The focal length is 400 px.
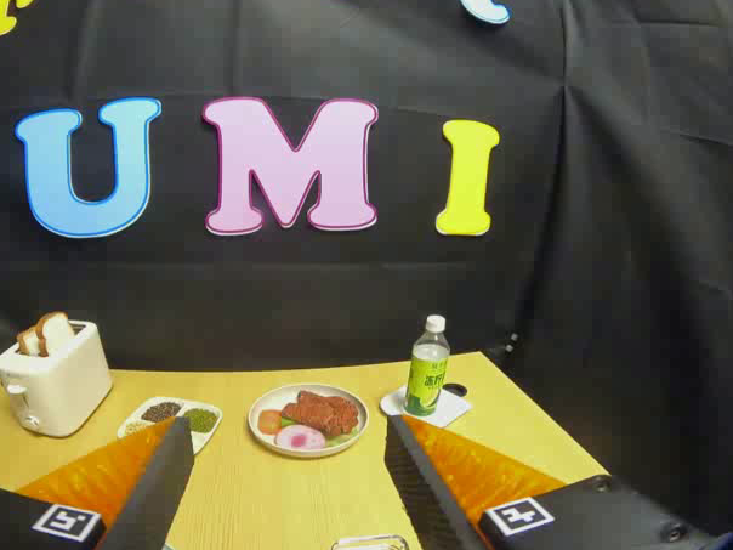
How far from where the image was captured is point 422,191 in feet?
2.89

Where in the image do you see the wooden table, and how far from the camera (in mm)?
[259,531], 381 mm

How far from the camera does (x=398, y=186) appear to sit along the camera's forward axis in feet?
2.81

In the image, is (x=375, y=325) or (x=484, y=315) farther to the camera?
(x=484, y=315)

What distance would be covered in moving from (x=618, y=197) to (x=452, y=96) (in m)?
0.53

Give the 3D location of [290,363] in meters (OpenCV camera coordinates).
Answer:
(-0.169, 0.235, 0.881)

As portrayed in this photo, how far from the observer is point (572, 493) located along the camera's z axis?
77 millimetres

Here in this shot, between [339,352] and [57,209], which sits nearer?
[57,209]

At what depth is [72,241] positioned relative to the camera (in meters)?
0.66

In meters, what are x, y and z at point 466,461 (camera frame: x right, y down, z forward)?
(0.034, 0.066, 0.110)

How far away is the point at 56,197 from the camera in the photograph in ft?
2.02

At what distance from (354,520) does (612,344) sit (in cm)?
83.1

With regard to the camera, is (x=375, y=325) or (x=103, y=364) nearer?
(x=103, y=364)

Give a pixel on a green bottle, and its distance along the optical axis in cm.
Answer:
(426, 368), 61.0 cm

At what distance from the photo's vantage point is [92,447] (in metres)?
0.47

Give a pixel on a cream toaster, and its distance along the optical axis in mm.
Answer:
(55, 375), 458 mm

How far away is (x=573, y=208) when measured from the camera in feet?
3.28

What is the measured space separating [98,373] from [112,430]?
13.8 centimetres

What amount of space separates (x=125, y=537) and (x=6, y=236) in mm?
917

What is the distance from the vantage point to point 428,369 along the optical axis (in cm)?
60.9
